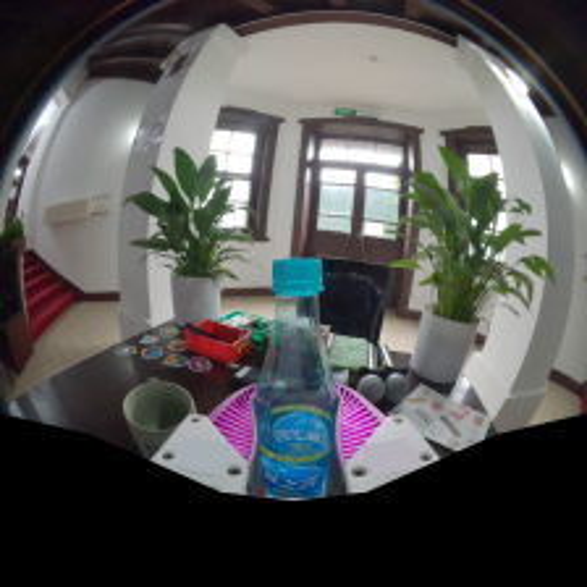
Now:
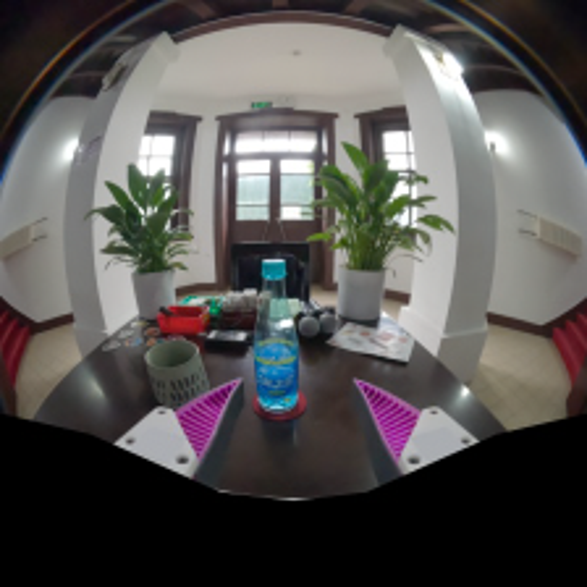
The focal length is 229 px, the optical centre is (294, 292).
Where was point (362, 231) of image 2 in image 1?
[459, 265]
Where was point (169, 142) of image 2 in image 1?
[249, 140]
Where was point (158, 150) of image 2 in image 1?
[237, 147]
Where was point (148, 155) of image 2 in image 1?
[226, 151]
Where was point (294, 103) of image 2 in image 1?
[379, 113]
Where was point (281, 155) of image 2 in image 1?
[367, 167]
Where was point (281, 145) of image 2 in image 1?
[367, 156]
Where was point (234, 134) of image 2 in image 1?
[318, 140]
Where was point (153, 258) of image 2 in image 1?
[196, 259]
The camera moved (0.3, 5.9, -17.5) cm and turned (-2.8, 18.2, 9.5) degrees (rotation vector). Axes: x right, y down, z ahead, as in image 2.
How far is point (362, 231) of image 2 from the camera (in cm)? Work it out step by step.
Match in image 1: (459, 265)
Lens distortion: too large to triangulate
Depth by eye ≈ 70.4 cm
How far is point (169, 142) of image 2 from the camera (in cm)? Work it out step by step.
Match in image 1: (249, 140)
Lens distortion: too large to triangulate
Depth by eye ≈ 344.0 cm
